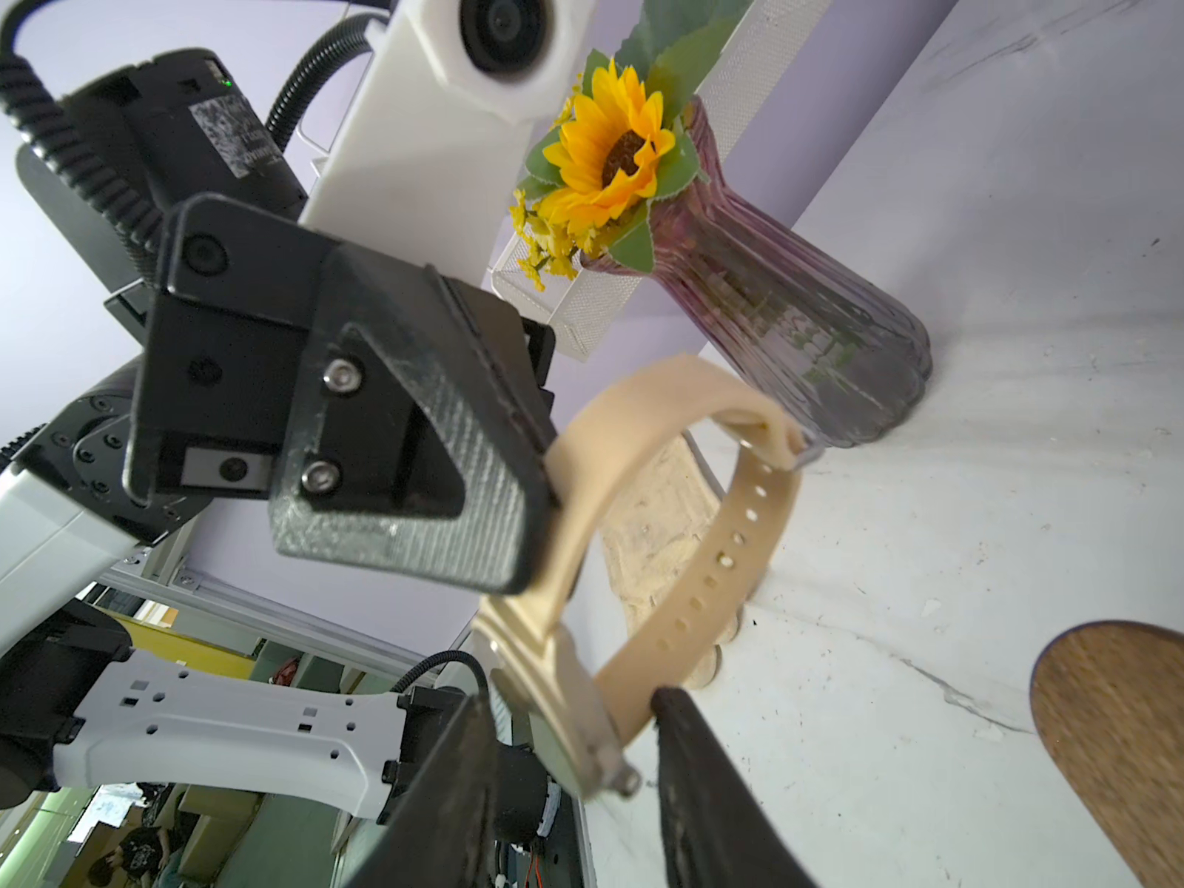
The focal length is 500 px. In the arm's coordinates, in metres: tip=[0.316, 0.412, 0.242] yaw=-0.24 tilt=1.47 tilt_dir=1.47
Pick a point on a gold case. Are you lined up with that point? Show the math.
Gold case: at (562, 708)
Where the gripper would land if lowered straight down: below the image
Error right in the image ~ 0.021 m
Error up in the image ~ -0.012 m, after correcting for the viewing angle (in raw pixels, the point is above the landing spot)
Image right, in the arm's axes = (cos(yaw), sin(yaw)) = (cos(-0.24), sin(-0.24)) = (0.971, -0.238)
Image up, in the arm's axes = (-sin(yaw), cos(yaw)) = (0.238, 0.971)
Move = error right * image right + error up * image up = 0.021 * (0.971, -0.238) + (-0.012) * (0.238, 0.971) = (0.018, -0.017) m
New position = tip + move = (0.316, 0.412) + (0.018, -0.017) = (0.334, 0.395) m
Length of the move = sqrt(0.018**2 + (-0.017)**2) = 0.025 m
Lined up (within 0.02 m)? 0.025 >= 0.02, so no
